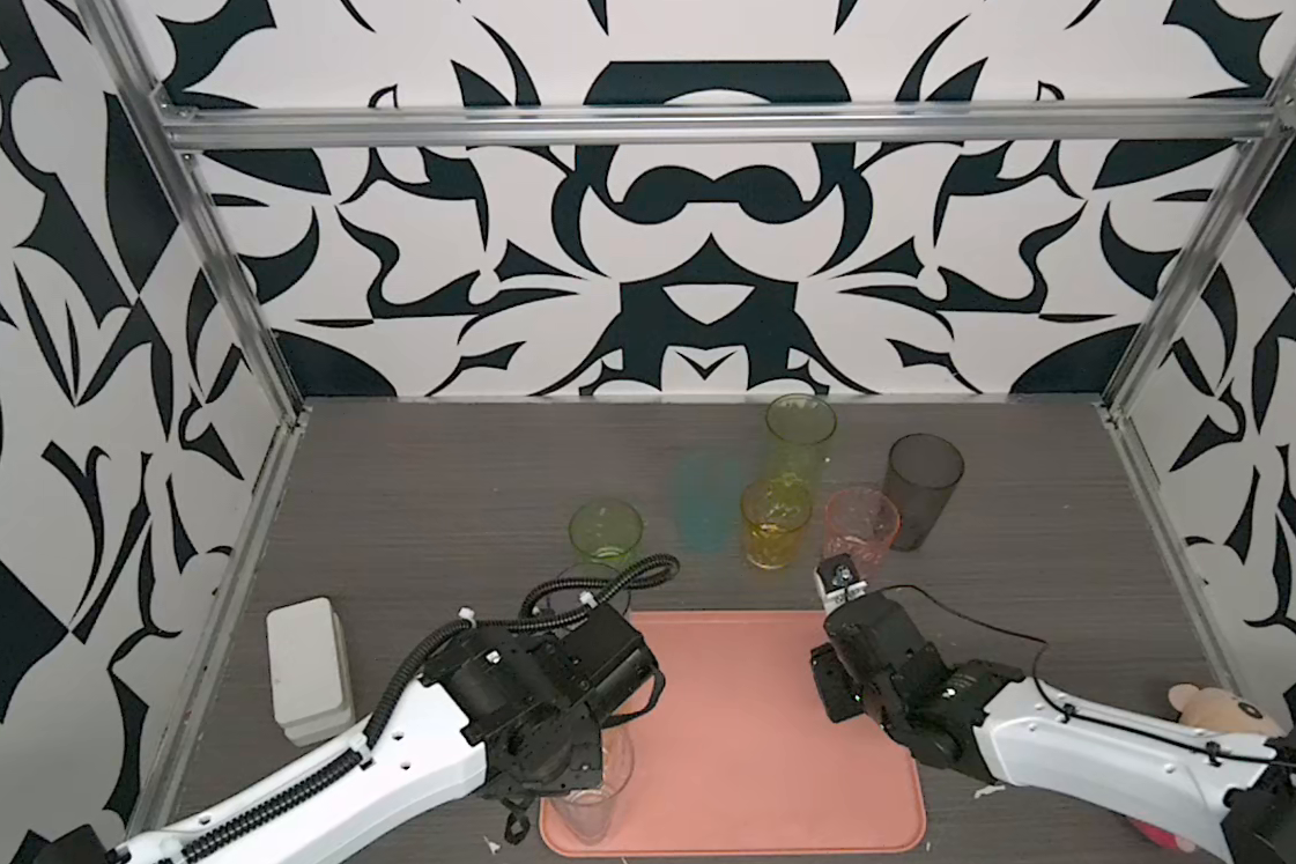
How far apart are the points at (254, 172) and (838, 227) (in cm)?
69.4
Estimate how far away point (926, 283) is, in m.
1.147
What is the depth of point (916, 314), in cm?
118.7
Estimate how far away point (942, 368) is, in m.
1.260
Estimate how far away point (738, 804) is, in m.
0.866
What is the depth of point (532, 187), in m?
1.035
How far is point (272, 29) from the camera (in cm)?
88.9
